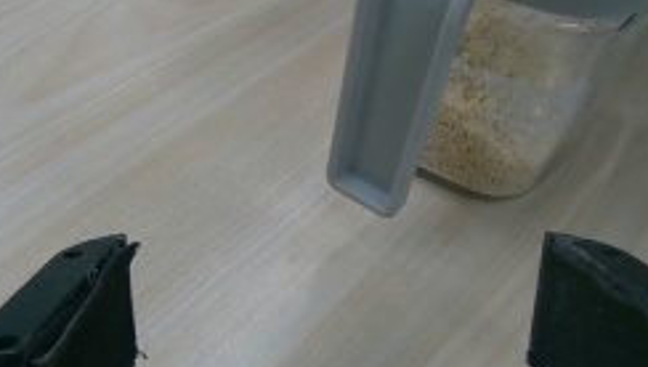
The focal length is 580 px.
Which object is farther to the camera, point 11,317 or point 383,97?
point 383,97

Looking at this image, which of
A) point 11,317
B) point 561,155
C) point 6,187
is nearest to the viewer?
point 11,317

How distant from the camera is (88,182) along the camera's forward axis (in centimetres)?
18.0

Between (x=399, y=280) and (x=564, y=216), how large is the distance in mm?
60

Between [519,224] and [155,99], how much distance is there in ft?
0.43

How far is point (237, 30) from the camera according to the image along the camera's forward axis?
235 millimetres

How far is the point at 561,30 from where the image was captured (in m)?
0.14

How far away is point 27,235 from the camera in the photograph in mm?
165

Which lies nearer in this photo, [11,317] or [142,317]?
[11,317]

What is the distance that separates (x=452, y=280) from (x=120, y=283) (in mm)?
107

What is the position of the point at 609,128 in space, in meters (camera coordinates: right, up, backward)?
(0.102, 0.019, -0.214)

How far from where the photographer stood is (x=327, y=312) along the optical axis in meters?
0.16

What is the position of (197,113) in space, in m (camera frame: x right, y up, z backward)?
(-0.045, 0.025, -0.204)

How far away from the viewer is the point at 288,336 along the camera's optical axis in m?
0.15

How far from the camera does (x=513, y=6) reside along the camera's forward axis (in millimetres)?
140

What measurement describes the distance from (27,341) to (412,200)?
13.9cm

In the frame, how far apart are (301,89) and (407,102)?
0.09m

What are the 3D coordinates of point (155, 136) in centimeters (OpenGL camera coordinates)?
(-5.8, 1.6, -19.5)

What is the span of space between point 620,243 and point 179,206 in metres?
0.14

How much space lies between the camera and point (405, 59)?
12.5 cm

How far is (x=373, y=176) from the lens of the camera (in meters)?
0.15

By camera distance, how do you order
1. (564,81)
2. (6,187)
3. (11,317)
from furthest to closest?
(6,187) > (564,81) > (11,317)

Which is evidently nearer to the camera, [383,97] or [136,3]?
[383,97]
